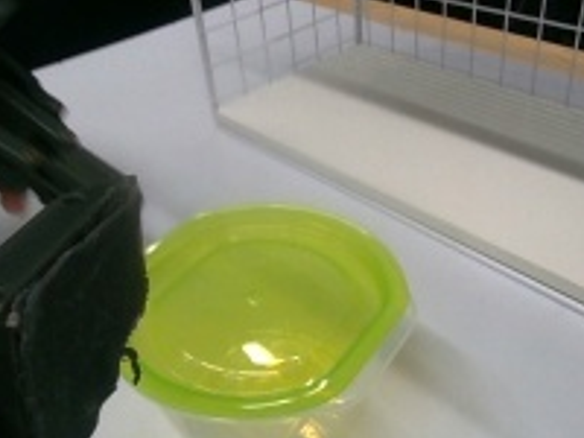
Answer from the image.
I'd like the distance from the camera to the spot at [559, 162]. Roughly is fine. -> about 36 cm
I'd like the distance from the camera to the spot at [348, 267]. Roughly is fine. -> about 24 cm
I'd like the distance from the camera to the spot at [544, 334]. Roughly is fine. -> about 28 cm
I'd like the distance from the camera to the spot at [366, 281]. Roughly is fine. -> about 23 cm
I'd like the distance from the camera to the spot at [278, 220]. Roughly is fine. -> about 26 cm
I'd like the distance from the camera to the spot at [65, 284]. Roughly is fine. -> about 7 cm
